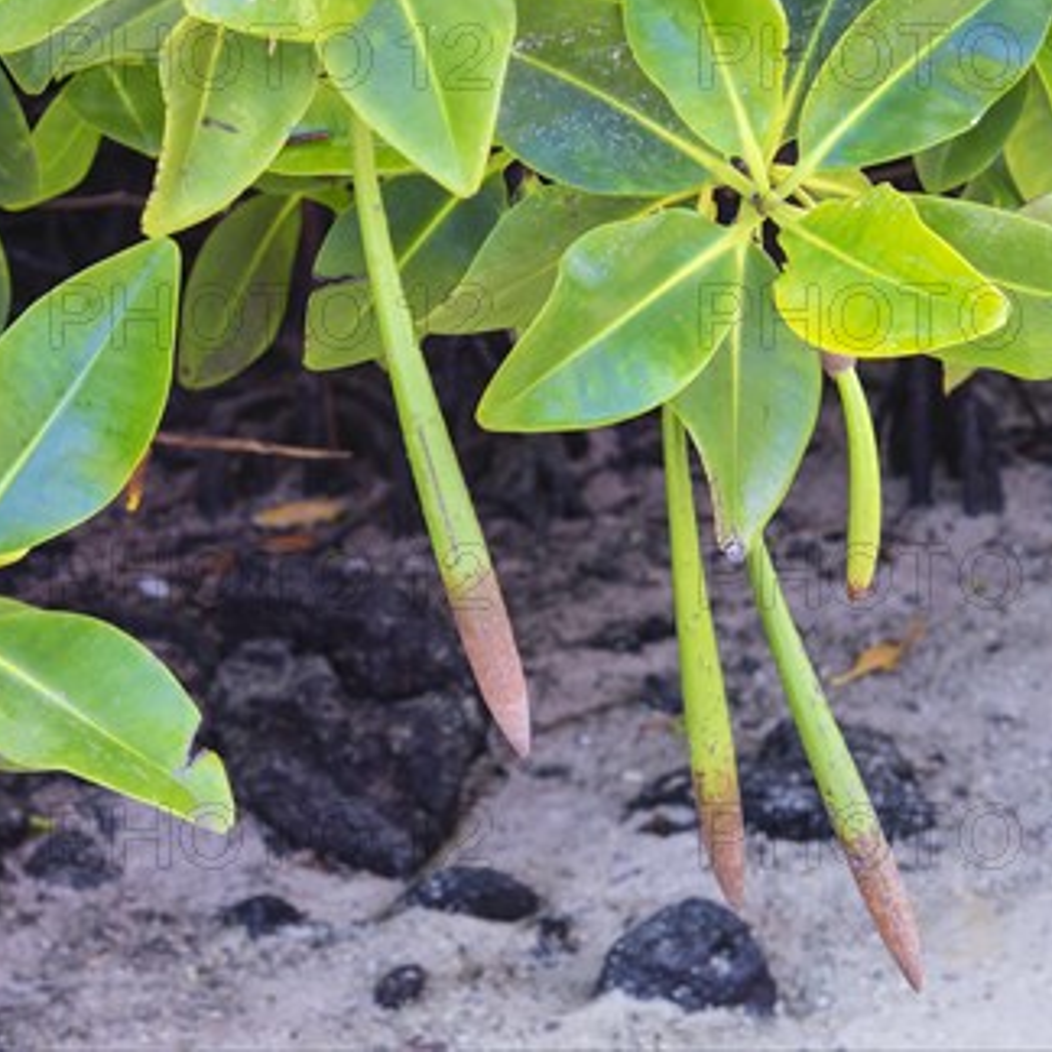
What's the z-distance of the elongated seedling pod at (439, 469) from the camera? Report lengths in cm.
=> 107.3 centimetres.
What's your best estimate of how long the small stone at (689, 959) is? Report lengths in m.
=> 0.068 metres.
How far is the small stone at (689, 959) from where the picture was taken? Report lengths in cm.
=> 140.1 centimetres.
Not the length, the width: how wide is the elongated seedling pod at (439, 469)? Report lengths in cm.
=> 1.5 centimetres.
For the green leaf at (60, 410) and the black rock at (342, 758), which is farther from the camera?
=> The black rock.
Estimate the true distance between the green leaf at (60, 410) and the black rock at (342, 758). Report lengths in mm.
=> 525 millimetres.
